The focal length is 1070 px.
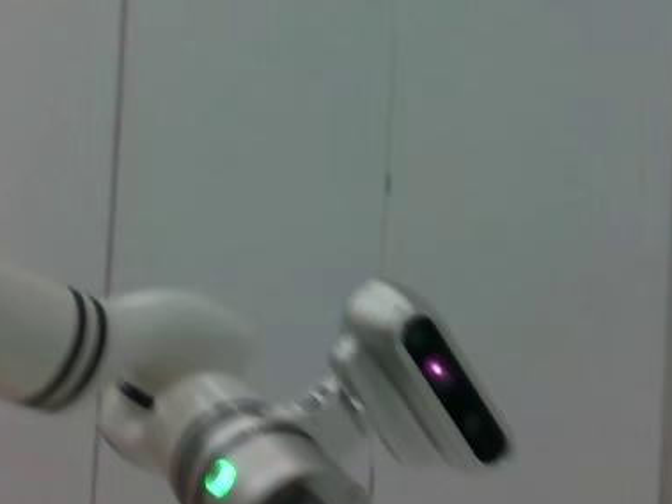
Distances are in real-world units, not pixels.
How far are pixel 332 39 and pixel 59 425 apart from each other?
2.113ft

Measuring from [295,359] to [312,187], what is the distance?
23.3 centimetres

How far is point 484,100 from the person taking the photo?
1381mm

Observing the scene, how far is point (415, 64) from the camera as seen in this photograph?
1393 millimetres

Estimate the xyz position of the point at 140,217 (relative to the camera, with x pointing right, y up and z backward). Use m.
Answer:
(-0.265, 0.047, -1.467)

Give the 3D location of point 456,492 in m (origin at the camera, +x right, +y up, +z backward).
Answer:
(0.158, -0.314, -1.430)

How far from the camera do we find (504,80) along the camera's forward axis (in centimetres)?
137.5

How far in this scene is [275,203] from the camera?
1.439 m

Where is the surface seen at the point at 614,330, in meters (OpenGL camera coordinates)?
(0.355, -0.100, -1.370)

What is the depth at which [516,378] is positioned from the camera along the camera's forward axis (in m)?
1.402

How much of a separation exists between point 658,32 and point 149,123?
0.677m

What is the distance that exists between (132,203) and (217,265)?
0.144 m

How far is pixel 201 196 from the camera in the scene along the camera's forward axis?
57.22 inches

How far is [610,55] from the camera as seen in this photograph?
1348 mm

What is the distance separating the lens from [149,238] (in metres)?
1.468

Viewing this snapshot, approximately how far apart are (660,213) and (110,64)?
0.752m

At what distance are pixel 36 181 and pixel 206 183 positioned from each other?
237 millimetres

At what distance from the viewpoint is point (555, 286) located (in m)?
1.382
